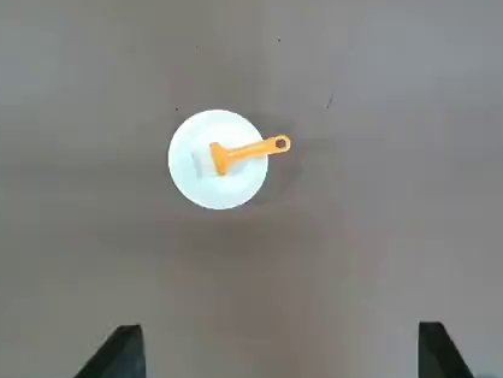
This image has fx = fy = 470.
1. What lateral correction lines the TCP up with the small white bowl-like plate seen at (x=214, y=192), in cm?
Left 11.3 cm.
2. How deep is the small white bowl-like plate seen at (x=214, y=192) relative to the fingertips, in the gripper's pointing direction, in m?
0.425 m.
